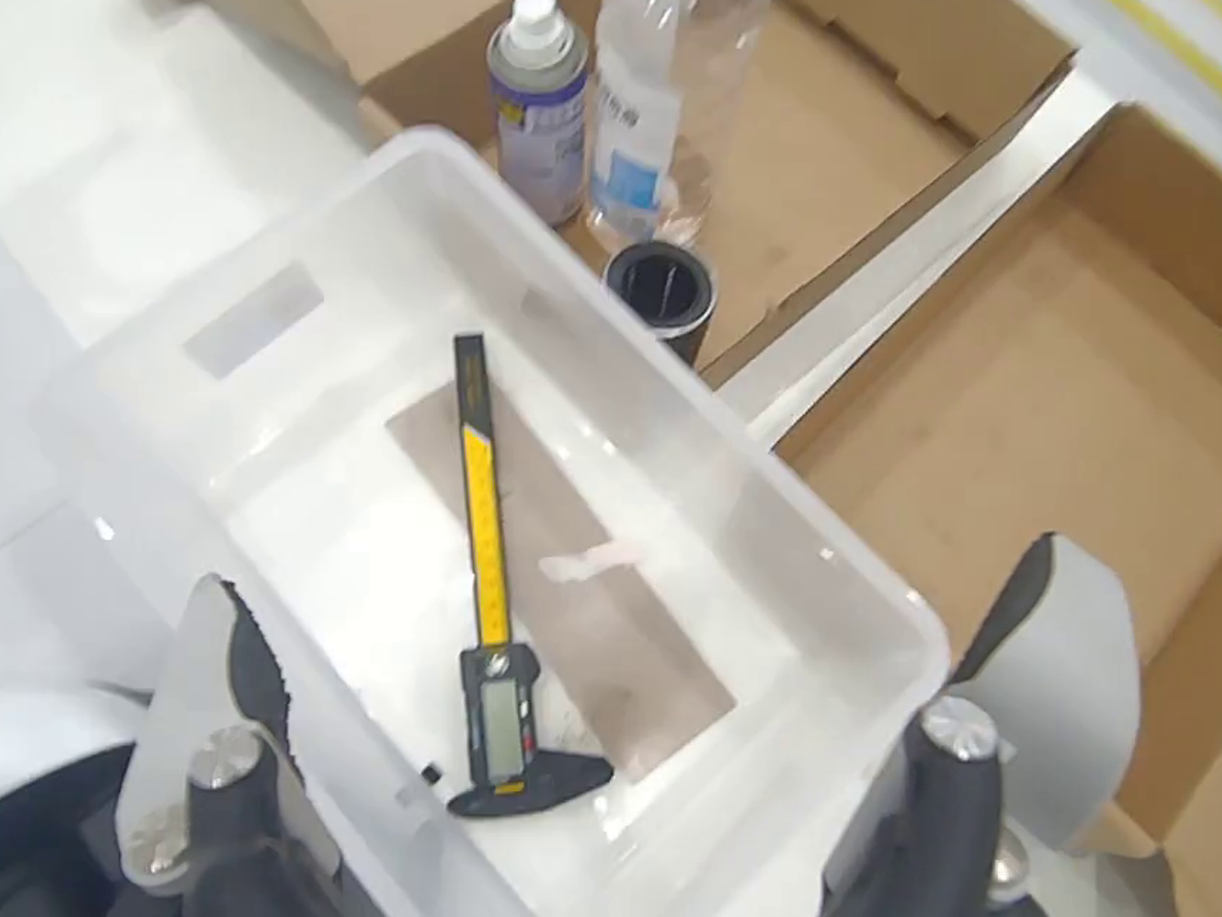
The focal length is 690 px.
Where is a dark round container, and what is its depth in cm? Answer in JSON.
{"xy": [664, 283], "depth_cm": 31.0}
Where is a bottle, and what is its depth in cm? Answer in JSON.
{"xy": [684, 10], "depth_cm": 24.4}
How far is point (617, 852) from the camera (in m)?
0.302
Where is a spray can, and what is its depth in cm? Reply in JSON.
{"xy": [537, 53], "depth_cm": 28.5}
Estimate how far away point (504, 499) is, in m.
0.340
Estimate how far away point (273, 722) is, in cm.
9.1
